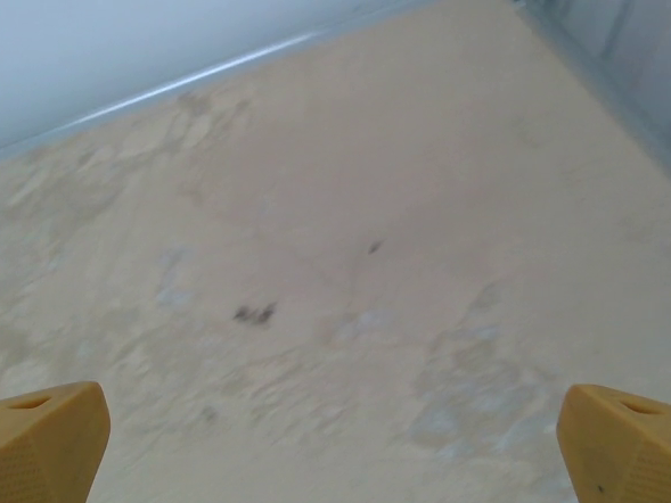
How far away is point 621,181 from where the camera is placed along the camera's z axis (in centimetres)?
33.0

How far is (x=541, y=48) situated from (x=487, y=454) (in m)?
0.35

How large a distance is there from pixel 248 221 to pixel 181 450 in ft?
0.58

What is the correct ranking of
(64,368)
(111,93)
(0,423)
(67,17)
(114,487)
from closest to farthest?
(0,423)
(114,487)
(64,368)
(67,17)
(111,93)

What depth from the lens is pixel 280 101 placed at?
430 mm

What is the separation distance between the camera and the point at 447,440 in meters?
0.27

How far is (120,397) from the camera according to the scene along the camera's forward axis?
0.32 metres

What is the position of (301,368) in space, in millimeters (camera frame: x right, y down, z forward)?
(-23, 79, 305)

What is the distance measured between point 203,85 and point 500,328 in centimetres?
37.1

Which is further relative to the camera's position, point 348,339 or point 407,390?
point 348,339

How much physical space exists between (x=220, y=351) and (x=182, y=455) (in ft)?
0.23

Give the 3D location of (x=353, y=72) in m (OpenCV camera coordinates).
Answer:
(0.018, -0.174, 0.431)

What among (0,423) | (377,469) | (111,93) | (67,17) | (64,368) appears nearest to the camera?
(0,423)

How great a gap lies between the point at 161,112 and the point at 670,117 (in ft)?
1.52

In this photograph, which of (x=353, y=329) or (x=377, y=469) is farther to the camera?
(x=353, y=329)

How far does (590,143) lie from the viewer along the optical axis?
0.35 meters

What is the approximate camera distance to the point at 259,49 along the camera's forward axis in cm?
47.7

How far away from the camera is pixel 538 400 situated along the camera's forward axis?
272mm

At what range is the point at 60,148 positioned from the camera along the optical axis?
0.46 m

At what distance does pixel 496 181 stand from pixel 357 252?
0.398 ft

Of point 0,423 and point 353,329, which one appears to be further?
point 353,329

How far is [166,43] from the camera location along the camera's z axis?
50.1cm

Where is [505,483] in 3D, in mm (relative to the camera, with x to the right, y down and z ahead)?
(96, 131, 255)
